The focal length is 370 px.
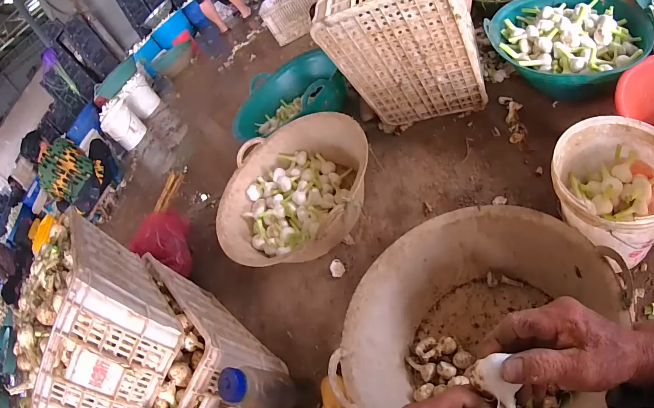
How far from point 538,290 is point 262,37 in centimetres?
282.9

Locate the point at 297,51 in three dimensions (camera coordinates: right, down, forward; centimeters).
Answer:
(-23.9, -98.9, 225.6)

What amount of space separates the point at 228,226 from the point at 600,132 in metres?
1.05

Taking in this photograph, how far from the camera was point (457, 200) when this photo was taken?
926 mm

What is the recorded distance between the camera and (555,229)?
59.1 cm

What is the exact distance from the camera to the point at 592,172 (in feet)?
2.15

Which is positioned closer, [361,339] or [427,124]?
[361,339]

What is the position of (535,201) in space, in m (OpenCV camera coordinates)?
(0.513, -0.014, 0.806)

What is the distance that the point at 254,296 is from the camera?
3.686 ft

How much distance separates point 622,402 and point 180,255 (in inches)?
48.50

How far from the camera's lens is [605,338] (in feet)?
0.61

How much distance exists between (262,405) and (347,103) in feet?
3.75

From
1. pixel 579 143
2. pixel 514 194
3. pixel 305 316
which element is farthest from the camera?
pixel 305 316

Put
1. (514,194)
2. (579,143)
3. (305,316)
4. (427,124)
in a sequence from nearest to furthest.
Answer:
(579,143)
(514,194)
(305,316)
(427,124)

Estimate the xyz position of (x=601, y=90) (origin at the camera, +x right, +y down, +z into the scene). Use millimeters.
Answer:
(768, -361, 808)

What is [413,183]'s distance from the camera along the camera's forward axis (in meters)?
1.04

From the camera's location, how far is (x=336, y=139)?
1.17m

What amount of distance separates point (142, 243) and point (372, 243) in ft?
2.54

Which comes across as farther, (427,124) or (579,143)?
(427,124)

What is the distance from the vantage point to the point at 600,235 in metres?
0.52

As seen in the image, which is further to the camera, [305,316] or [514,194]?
[305,316]

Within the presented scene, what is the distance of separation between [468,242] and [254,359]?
0.58 m

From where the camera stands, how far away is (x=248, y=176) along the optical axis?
1.27 metres
